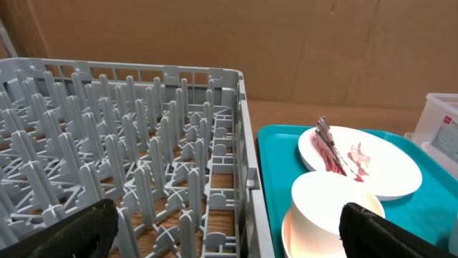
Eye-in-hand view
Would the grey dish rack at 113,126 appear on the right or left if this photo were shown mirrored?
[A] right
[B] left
A
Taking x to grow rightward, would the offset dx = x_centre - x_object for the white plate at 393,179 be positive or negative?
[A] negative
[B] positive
A
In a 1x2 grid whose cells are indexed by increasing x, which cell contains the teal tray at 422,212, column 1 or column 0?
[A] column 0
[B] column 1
B
